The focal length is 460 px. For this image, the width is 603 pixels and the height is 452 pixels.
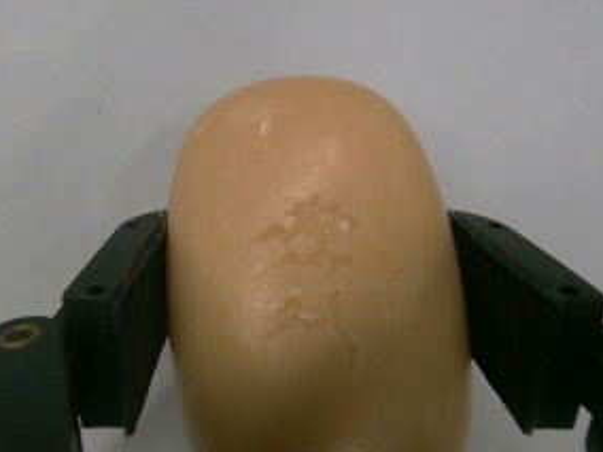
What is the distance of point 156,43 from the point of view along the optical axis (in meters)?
0.138

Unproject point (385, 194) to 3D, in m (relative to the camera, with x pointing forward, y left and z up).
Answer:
(0.084, -0.015, 0.006)

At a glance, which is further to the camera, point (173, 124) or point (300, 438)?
point (173, 124)

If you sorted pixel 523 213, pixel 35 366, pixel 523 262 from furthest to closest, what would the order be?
pixel 523 213, pixel 523 262, pixel 35 366

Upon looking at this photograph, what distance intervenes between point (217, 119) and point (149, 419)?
0.072m

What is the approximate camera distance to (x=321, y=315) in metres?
0.076

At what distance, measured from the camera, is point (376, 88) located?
0.137 m

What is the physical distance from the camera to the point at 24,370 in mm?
56

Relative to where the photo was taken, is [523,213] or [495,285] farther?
[523,213]

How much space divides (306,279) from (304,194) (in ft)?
0.049

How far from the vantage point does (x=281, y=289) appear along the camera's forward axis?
76 mm

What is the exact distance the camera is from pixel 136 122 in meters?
0.131

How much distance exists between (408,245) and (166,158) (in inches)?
3.04

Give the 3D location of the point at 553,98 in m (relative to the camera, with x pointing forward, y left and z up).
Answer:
(0.138, -0.072, 0.037)

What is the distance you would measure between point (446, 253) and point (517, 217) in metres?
0.052

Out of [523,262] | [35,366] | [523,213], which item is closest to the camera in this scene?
[35,366]

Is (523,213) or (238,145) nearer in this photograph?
(238,145)

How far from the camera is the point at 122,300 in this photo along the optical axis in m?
0.066

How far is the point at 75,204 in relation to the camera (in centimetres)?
12.4

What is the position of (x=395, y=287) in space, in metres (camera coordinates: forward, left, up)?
(0.079, -0.016, -0.010)

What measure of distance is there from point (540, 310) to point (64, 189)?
0.118 meters

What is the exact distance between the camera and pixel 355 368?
0.246 ft

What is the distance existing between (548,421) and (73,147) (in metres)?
0.129
